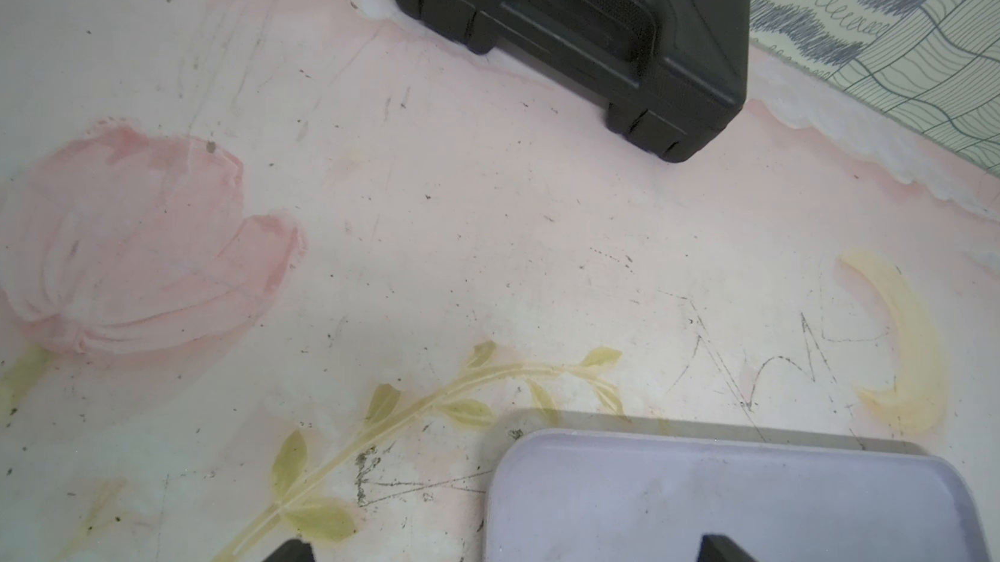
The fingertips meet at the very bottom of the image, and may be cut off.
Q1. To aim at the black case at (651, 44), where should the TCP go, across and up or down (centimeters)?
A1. right 8.9 / up 12.5

